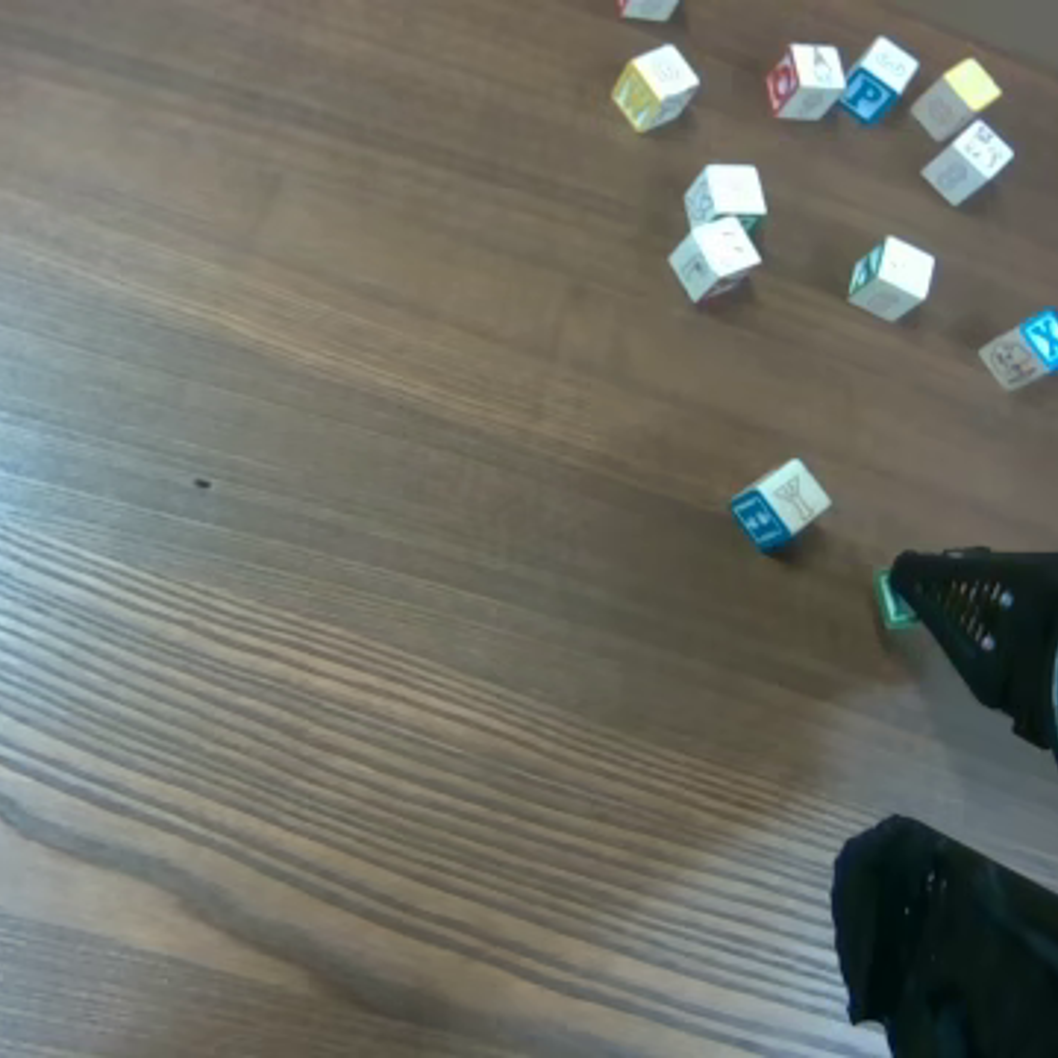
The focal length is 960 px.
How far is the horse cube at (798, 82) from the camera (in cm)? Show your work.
Physical size ≈ 4.2 cm
Opposite edges: (768, 82), (844, 82)
Size in the image = 844 − 768 = 76 px
Distance = focal length × physical size ÷ size in the image = 960 × 4.2 ÷ 76 = 53.1 cm
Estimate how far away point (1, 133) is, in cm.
47.5
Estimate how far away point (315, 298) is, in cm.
48.1
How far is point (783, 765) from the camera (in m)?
0.46
